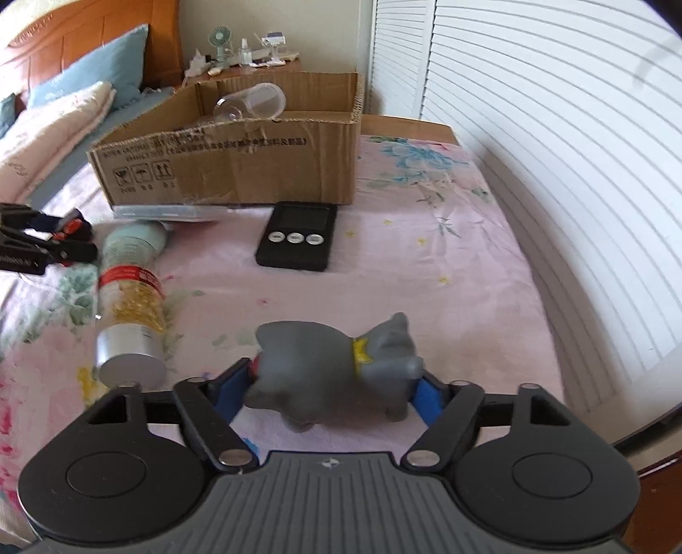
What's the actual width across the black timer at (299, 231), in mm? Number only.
51
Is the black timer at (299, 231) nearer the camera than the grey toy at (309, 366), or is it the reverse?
grey toy
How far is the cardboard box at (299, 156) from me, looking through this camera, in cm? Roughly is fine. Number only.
22
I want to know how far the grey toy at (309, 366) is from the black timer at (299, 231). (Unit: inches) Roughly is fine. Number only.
5
